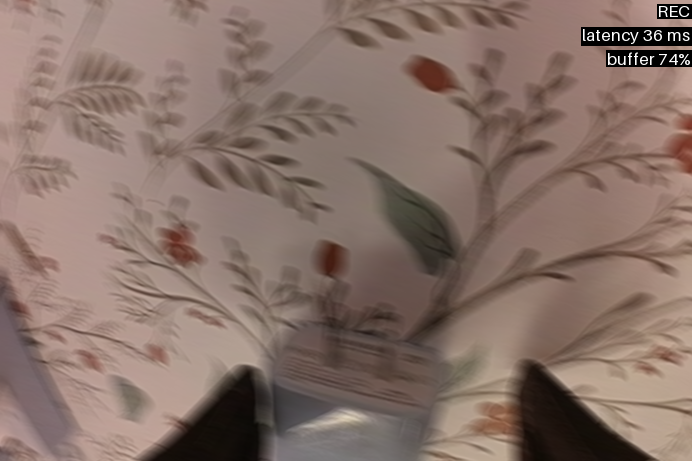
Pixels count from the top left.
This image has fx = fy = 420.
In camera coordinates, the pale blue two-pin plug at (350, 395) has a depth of 82 millimeters.
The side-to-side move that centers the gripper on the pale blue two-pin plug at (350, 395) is 8 millimeters left.
